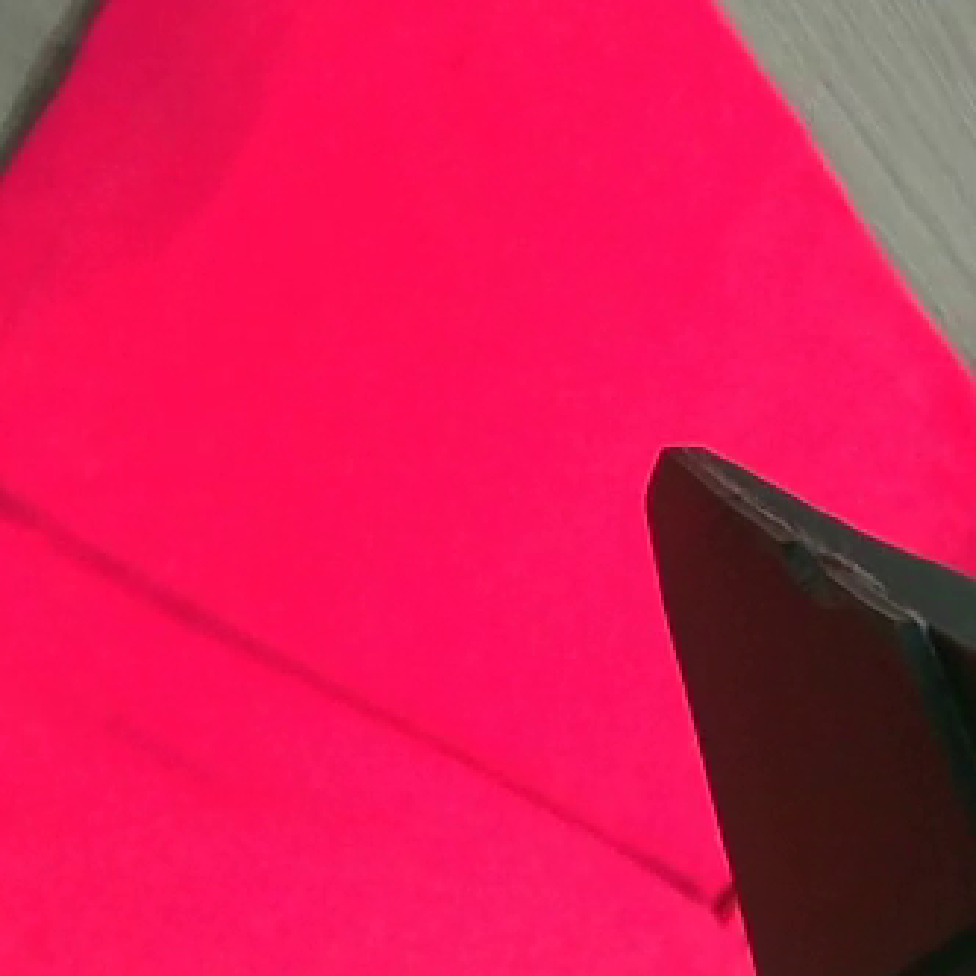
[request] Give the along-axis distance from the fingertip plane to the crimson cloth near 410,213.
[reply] Roughly 11.0 centimetres.
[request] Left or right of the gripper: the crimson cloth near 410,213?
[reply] Right.
